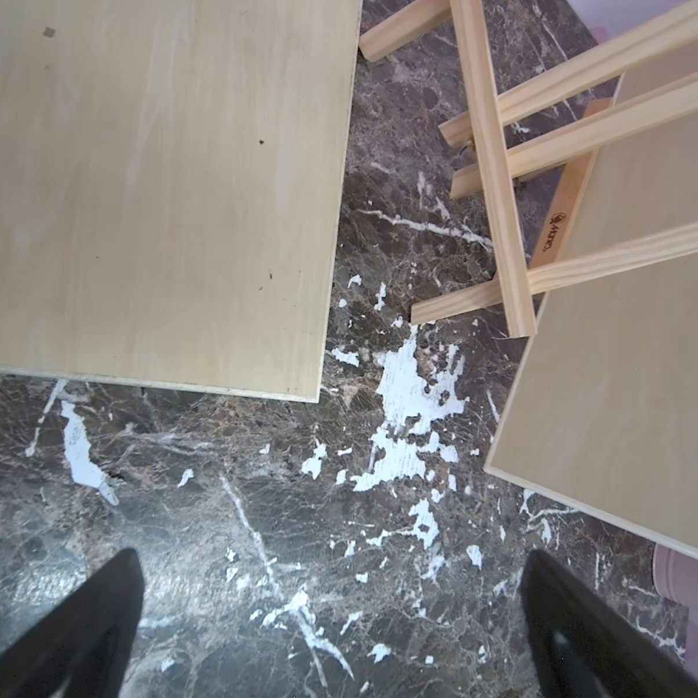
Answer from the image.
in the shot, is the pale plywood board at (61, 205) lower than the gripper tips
No.
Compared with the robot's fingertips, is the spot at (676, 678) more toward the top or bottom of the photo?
Bottom.
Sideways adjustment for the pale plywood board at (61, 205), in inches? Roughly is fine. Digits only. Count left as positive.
5
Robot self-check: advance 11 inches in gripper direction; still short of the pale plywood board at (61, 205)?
No.
